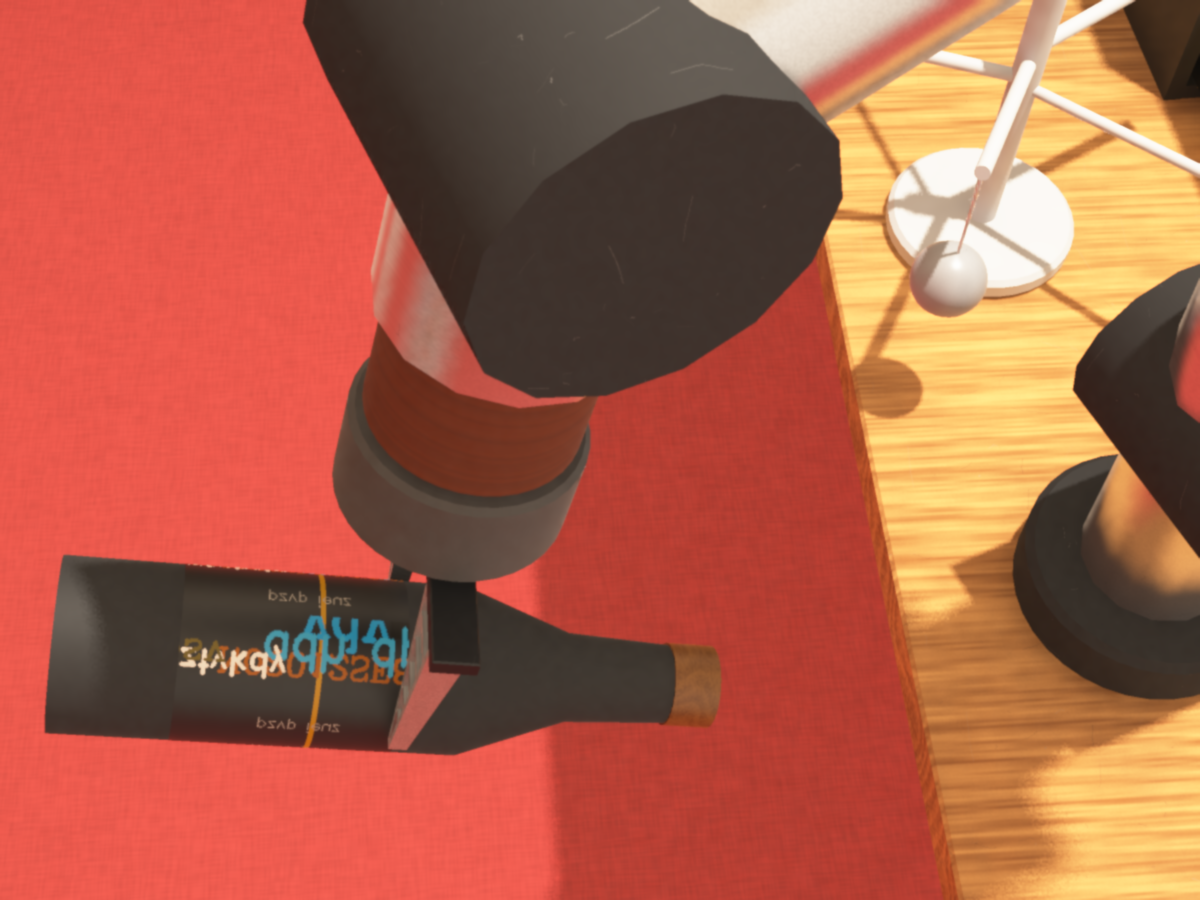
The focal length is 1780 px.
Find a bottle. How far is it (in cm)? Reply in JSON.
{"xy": [330, 663], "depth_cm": 58.9}
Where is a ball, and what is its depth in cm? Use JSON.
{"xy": [948, 279], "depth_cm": 89.2}
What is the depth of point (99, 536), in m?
1.757
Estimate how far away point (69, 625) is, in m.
0.570
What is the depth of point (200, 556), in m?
1.748
